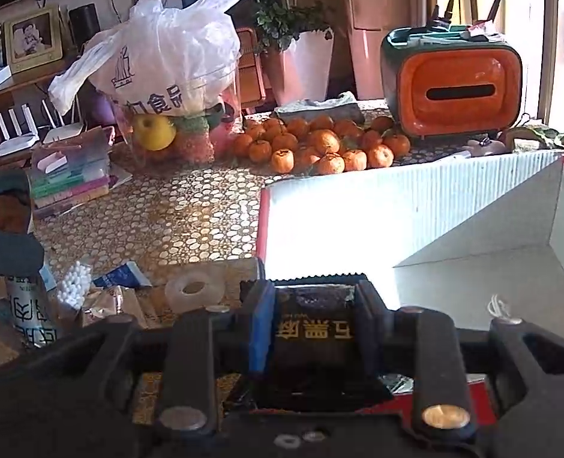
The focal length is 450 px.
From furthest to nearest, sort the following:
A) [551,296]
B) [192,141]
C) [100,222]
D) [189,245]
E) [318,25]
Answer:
[318,25]
[192,141]
[100,222]
[189,245]
[551,296]

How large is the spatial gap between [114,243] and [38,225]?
16.8 centimetres

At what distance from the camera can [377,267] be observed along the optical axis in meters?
0.415

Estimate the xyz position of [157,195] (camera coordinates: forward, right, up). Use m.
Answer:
(0.611, -0.175, 0.044)

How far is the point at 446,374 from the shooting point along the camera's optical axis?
6.9cm

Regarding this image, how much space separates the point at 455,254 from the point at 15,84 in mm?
1916

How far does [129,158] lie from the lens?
2.373 ft

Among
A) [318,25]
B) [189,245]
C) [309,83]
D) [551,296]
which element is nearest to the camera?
[551,296]

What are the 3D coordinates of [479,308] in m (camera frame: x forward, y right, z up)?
(0.355, 0.168, -0.072)

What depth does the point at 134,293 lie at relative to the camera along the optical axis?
1.343 feet

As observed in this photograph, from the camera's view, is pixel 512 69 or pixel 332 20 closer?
pixel 512 69

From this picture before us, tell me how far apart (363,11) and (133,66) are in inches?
51.17

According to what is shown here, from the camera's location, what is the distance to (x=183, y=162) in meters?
0.659

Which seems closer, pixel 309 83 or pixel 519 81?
pixel 519 81

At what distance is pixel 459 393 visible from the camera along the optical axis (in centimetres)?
6.3

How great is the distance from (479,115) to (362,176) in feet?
1.000

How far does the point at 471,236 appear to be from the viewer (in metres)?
0.393

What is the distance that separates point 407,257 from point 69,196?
0.485 m

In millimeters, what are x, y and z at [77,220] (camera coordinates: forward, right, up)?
(591, -292, 7)

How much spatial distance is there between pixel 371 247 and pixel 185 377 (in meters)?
0.347

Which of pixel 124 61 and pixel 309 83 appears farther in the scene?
pixel 309 83

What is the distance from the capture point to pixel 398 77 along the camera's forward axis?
1.766 feet

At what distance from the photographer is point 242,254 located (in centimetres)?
47.8
